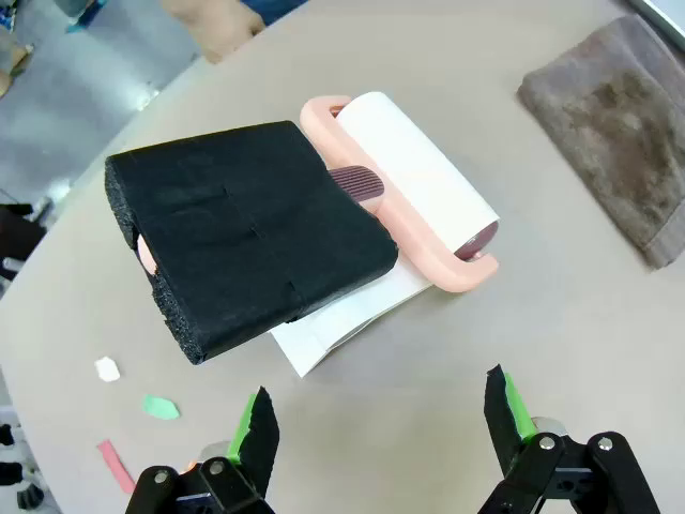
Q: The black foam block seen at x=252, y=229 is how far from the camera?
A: Roughly 12.8 centimeters
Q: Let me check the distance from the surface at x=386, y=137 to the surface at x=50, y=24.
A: Roughly 149.6 centimeters
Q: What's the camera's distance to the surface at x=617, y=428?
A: Roughly 19.6 centimeters
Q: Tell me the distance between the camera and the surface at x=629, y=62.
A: Roughly 21.4 centimeters
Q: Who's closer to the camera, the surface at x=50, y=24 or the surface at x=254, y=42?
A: The surface at x=254, y=42
